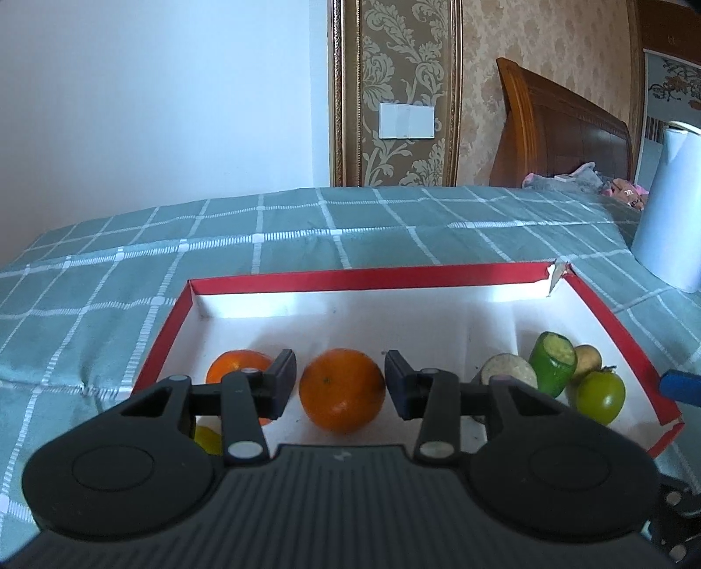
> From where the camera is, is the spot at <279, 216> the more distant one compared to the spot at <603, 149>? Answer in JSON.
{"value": false}
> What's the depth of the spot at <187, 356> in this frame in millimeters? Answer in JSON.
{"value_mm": 205}
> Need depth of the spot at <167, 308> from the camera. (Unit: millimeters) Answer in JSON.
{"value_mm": 257}
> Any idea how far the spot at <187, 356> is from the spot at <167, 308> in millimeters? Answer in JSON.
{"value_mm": 75}
